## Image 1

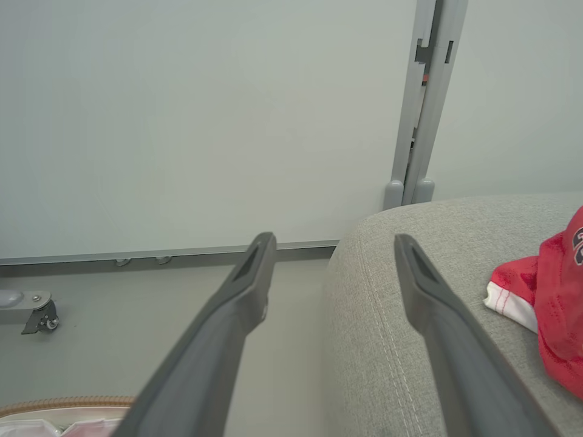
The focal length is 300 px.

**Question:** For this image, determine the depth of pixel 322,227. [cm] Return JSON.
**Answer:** {"estimate_cm": 67.7}

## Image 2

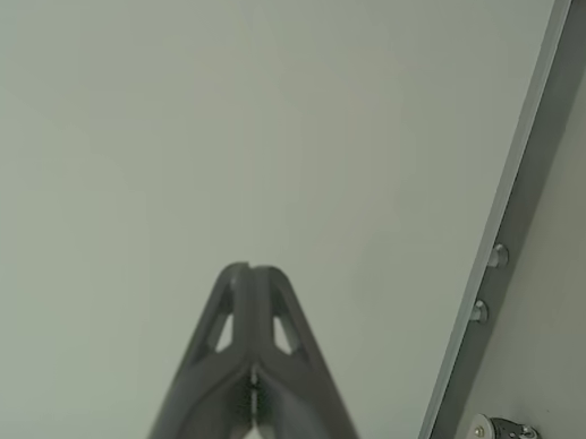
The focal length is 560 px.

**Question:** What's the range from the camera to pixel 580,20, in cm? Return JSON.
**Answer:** {"estimate_cm": 70.7}

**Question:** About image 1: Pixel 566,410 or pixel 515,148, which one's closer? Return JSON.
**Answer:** {"estimate": "pixel 566,410"}

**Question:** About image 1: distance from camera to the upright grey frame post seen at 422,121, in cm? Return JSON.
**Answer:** {"estimate_cm": 53.7}

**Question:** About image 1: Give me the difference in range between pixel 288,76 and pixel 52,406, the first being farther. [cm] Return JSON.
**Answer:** {"estimate_cm": 11.4}

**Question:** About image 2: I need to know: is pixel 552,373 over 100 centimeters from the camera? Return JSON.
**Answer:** {"estimate": false}

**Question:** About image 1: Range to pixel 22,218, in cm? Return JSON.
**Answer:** {"estimate_cm": 65.1}

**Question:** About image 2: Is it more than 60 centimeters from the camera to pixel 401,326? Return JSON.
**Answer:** {"estimate": true}

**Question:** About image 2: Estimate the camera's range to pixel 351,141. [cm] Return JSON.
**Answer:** {"estimate_cm": 66.4}

